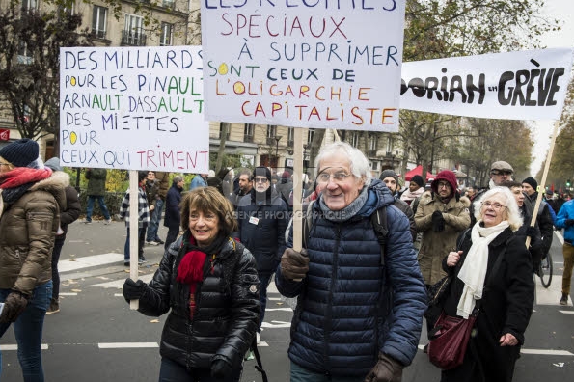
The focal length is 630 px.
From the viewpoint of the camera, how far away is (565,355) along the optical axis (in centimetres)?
660

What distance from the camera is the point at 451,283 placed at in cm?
426

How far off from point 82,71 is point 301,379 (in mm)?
2704

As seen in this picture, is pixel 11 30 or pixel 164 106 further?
pixel 11 30

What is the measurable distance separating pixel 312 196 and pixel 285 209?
3.20 m

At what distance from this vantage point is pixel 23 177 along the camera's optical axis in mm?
3894

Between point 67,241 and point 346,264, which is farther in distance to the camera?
point 67,241

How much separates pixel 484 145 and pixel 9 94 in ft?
168

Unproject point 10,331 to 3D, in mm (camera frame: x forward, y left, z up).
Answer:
(6476, 2870, -1455)

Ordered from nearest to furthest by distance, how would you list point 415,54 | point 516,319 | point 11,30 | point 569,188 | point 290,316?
1. point 516,319
2. point 290,316
3. point 415,54
4. point 11,30
5. point 569,188

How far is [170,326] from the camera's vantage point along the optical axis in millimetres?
3305

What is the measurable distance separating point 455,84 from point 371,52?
3475mm

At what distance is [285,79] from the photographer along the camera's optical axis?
10.8ft

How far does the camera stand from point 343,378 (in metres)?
2.94

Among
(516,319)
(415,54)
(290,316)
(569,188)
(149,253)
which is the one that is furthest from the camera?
(569,188)

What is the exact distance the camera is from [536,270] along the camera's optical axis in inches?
237

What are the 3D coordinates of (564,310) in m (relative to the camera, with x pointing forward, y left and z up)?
(9.17, -4.06, -1.74)

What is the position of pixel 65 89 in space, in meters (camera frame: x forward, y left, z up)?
(4.43, 1.57, 0.72)

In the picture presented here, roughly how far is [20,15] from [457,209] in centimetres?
2504

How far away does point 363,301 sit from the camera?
2.94m

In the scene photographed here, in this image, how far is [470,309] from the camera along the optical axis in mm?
4043

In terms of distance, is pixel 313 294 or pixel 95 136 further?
pixel 95 136

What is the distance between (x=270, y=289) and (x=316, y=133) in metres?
10.7
